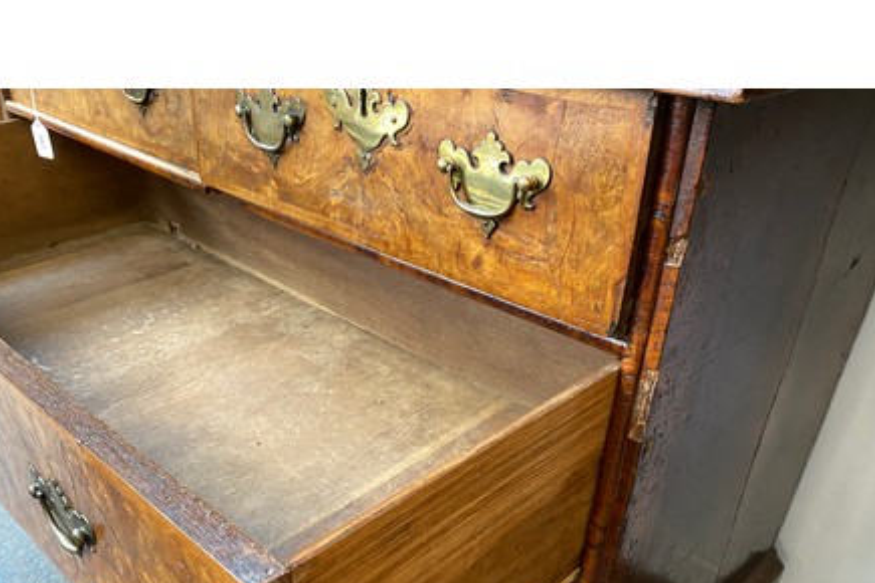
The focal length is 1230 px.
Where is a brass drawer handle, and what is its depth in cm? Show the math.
Pixel: (491, 179)
Endpoints: (437, 165), (544, 189)
Span in the image = √((544 - 437)² + (189 - 165)²) = 110 px
True span ≈ 8.7 cm
Depth = focal length · true span / span in the image = 1230 · 8.7 / 110 = 97.3 cm
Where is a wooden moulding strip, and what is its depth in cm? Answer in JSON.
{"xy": [630, 389], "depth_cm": 100.4}
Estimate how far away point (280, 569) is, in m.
0.79
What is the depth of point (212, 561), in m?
0.80
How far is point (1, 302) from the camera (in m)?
1.42
